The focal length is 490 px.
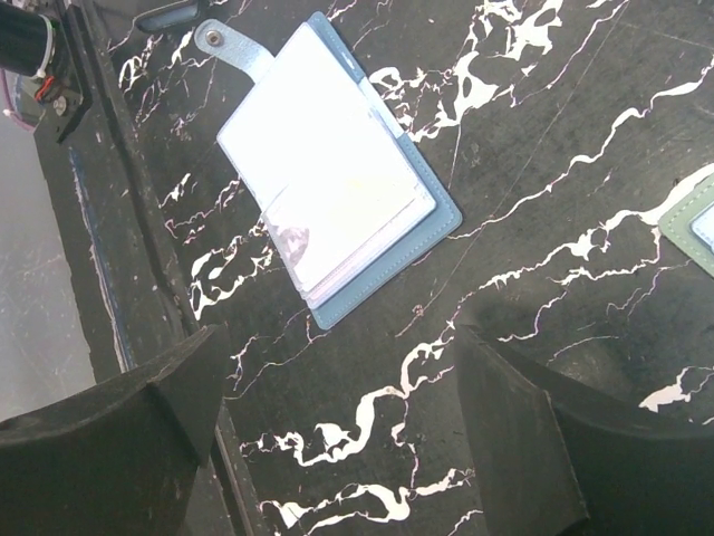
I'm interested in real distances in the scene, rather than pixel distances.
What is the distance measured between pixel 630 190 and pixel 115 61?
0.431 meters

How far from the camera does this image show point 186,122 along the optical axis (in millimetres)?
363

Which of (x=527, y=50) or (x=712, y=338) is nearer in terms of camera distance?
(x=712, y=338)

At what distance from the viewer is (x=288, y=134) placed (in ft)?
0.927

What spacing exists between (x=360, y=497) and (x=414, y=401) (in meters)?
0.065

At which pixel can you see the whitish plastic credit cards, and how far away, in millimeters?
(319,168), 270 millimeters

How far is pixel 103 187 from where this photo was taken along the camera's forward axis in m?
0.437

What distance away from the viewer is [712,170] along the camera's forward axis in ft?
0.586

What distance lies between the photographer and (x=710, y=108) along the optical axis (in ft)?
0.589

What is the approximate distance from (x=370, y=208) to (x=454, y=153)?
0.161ft

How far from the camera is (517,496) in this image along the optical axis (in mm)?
95

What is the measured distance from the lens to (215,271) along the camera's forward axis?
0.338 m

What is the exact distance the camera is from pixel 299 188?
277 mm

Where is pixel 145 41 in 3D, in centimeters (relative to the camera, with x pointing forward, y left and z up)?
(40.1, 17.8, 18.9)

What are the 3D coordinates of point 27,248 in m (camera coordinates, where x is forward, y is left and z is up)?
(0.526, 0.367, 0.022)

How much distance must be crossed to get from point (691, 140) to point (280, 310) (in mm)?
222

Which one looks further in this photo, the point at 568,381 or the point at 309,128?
the point at 309,128

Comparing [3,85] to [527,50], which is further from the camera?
[3,85]
